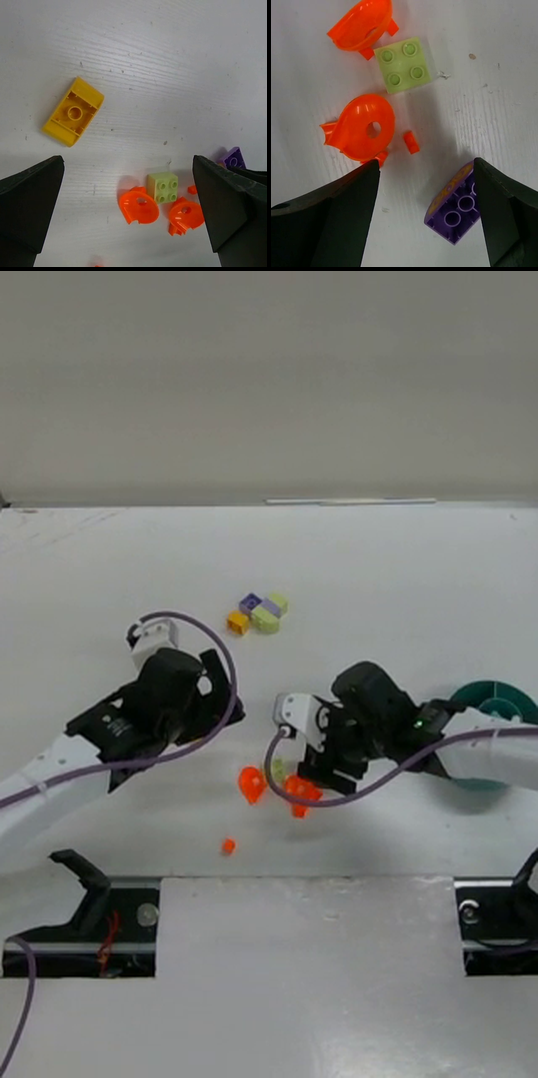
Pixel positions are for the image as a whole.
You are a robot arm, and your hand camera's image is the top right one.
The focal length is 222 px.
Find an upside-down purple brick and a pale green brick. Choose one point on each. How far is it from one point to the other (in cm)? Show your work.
Upside-down purple brick: pixel (458, 209), depth ≈ 17.0 cm
Pale green brick: pixel (404, 64), depth ≈ 14.9 cm
Difference across the image ≈ 11.2 cm
Depth difference = 17.0 - 14.9 = 2.1 cm
Distance = √(difference across the image² + depth difference²) = √(11.2² + 2.1²) = 11.4 cm
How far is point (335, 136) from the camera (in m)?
0.163
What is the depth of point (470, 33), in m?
0.167
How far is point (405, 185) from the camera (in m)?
0.183
